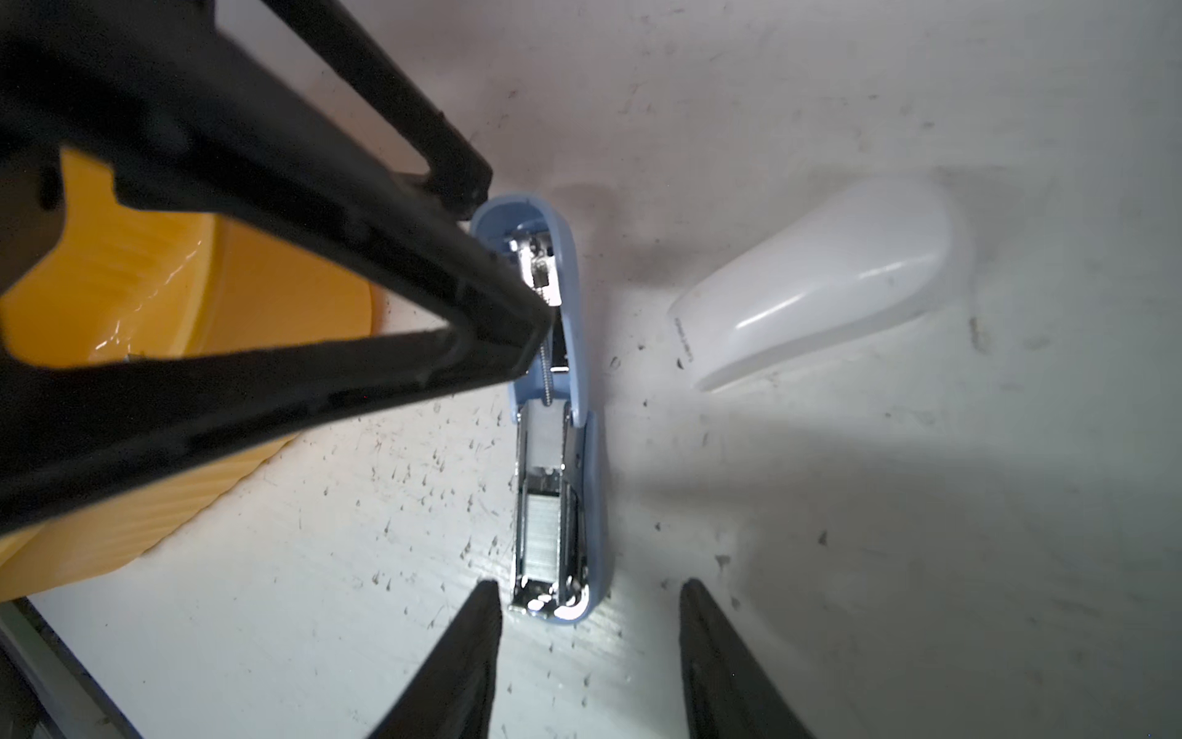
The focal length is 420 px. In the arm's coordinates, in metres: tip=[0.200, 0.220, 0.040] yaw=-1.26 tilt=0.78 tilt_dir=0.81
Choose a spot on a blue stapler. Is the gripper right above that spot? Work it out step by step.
Blue stapler: pixel (591, 487)
Going straight down, the gripper lands at: (627, 568)
Error right in the picture ≈ -0.007 m
Error up in the picture ≈ 0.022 m
Picture right, in the arm's axes = (cos(yaw), sin(yaw)) = (cos(-1.26), sin(-1.26)) = (0.306, -0.952)
Picture up, in the arm's axes = (-sin(yaw), cos(yaw)) = (0.952, 0.306)
Move = error right * picture right + error up * picture up = -0.007 * (0.306, -0.952) + 0.022 * (0.952, 0.306) = (0.019, 0.013) m
Target = tip + move = (0.200, 0.220) + (0.019, 0.013) = (0.219, 0.233) m
Length of the move = sqrt(0.019^2 + 0.013^2) = 0.023 m
Lined up (within 0.02 m)? 0.023 >= 0.02, so no
